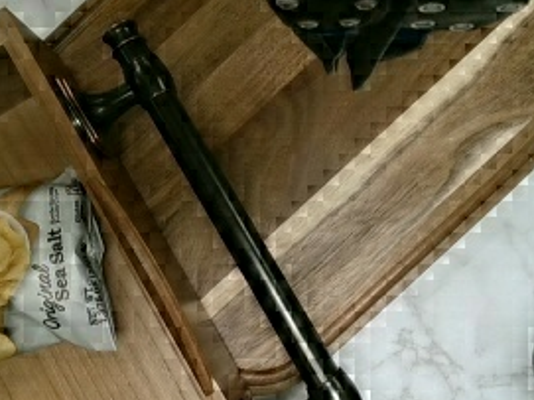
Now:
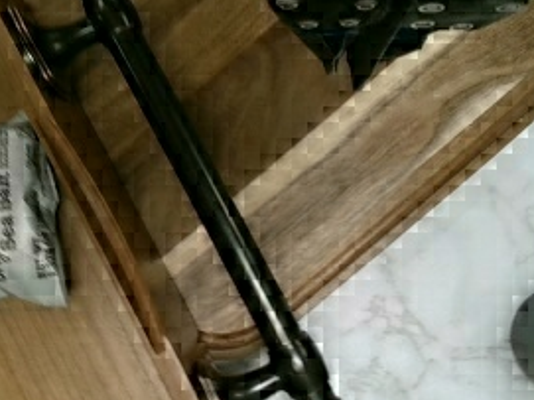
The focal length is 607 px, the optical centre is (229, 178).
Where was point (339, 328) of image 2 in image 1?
[371, 360]
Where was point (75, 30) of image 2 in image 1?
[117, 96]
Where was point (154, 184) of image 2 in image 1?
[189, 231]
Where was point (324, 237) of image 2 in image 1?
[351, 275]
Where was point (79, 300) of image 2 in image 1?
[127, 343]
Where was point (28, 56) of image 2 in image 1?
[75, 120]
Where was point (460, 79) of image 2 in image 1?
[472, 123]
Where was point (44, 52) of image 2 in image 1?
[89, 115]
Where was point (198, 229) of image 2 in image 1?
[232, 271]
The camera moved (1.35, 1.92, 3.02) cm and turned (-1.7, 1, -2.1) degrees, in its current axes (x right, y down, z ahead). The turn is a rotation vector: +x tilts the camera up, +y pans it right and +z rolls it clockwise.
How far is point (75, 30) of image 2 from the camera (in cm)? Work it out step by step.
Match in image 1: (117, 96)
Lens distortion: small
Without the rotation = (117, 96) rotated by (1.7, -1, 2.1) degrees = (109, 73)
Parallax in y = 73 - 30 = 43 px
Pixels from centre = 73 - 178 = -105 px
Depth = (focal length · move down - pixels from centre · move ahead) / parallax = (607 · 1.92 - (-105) · 3.02) / 43 = (1165.44 - (-317.1)) / 43 = 1482.54 / 43 = 34.5 cm
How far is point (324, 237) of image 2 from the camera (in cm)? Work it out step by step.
Match in image 1: (351, 275)
Lens distortion: small
Without the rotation = (351, 275) rotated by (1.7, -1, 2.1) degrees = (336, 260)
Parallax in y = 260 - 237 = 23 px
Pixels from centre = 260 - 178 = 82 px
Depth = (focal length · move down - pixels from centre · move ahead) / parallax = (607 · 1.92 - 82 · 3.02) / 23 = (1165.44 - 247.64) / 23 = 917.8 / 23 = 39.9 cm
